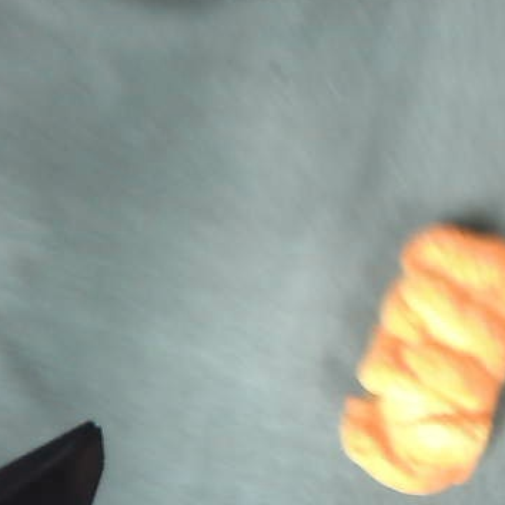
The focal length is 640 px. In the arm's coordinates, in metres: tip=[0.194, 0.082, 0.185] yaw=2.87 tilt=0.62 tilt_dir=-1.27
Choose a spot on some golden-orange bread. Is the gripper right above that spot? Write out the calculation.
Golden-orange bread: at (455, 317)
Spot straight below the gripper: (460, 409)
Error right in the picture ≈ -0.001 m
Error up in the picture ≈ 0.035 m
Picture right, in the arm's axes = (cos(yaw), sin(yaw)) = (cos(2.87), sin(2.87)) = (-0.963, 0.268)
Picture up, in the arm's axes = (-sin(yaw), cos(yaw)) = (-0.268, -0.963)
Move = error right · picture right + error up · picture up = -0.001 · (-0.963, 0.268) + 0.035 · (-0.268, -0.963) = (-0.008, -0.034) m
Target = tip + move = (0.194, 0.082) + (-0.008, -0.034) = (0.186, 0.048) m
Length of the move = √((-0.008)² + (-0.034)²) = 0.035 m
Lined up (within 0.02 m)? 0.035 ≥ 0.02, so no
